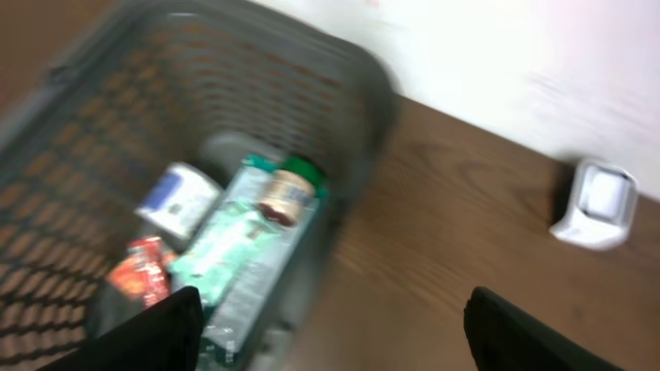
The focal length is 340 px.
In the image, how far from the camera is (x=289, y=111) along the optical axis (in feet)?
1.454

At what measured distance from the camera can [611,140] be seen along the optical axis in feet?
1.824

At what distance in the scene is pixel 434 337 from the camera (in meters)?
0.503

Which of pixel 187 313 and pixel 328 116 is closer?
pixel 187 313

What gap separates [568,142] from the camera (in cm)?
59.7

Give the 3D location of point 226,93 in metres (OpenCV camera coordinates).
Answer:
(-0.148, -0.129, 0.466)

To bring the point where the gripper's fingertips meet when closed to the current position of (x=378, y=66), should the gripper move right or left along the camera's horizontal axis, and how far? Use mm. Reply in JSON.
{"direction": "right", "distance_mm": 47}

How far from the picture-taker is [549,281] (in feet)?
1.797

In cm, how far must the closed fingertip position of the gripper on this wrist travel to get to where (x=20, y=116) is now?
34.0

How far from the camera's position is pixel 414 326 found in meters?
0.507

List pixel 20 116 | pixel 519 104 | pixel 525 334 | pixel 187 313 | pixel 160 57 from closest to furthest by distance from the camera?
pixel 525 334, pixel 187 313, pixel 20 116, pixel 160 57, pixel 519 104

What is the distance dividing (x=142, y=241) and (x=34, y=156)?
0.180 meters

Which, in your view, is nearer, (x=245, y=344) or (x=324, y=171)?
(x=245, y=344)

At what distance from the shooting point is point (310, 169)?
0.481m

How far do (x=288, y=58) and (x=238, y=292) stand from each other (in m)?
0.313

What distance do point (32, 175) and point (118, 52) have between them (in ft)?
0.469

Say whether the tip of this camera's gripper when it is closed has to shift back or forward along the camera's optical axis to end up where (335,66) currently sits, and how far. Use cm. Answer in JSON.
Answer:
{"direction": "forward", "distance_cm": 24.8}

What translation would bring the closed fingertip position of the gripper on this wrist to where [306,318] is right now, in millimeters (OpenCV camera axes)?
(-37, 165, 405)

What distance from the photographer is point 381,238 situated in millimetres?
556

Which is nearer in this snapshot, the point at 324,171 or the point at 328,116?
the point at 328,116

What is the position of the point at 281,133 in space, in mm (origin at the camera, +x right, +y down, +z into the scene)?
(-77, -79, 502)

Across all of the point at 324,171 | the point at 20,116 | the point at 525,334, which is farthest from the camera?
the point at 324,171

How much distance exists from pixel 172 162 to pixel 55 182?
171mm

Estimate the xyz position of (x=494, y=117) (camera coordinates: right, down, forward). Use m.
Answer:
(0.302, -0.127, 0.620)

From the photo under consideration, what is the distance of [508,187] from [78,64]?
645 millimetres

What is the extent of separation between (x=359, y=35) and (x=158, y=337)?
0.606 metres

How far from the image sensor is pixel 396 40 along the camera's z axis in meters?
0.569
